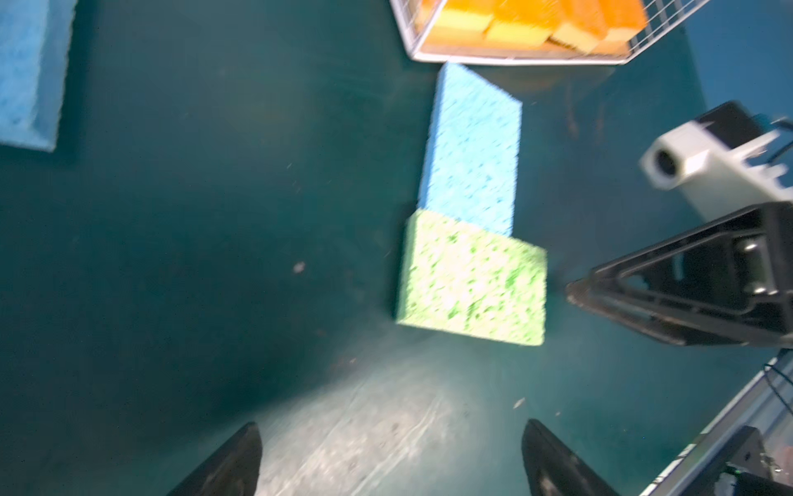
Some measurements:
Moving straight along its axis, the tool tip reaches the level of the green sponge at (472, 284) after 10.6 centimeters.
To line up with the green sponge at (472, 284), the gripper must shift right.
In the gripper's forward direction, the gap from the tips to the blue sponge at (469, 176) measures 15.0 centimeters.
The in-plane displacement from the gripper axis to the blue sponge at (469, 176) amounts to 6.0 centimeters right and 5.3 centimeters up.
